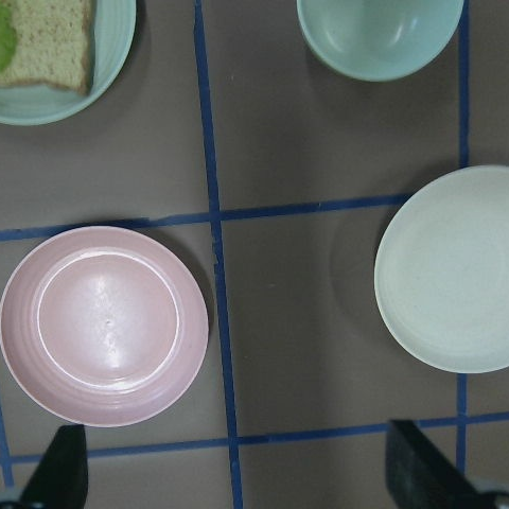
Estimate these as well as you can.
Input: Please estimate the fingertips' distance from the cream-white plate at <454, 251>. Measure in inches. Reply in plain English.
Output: approx 16.1 in
